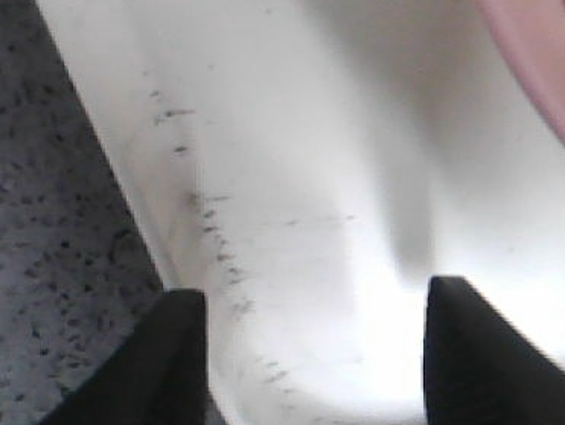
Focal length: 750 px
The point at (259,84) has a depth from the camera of 0.14 m.
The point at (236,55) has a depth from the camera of 0.14 m.
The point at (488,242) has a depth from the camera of 0.15 m.
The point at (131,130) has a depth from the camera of 0.14 m.
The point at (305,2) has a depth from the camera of 0.14 m.
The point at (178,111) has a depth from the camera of 0.15 m.
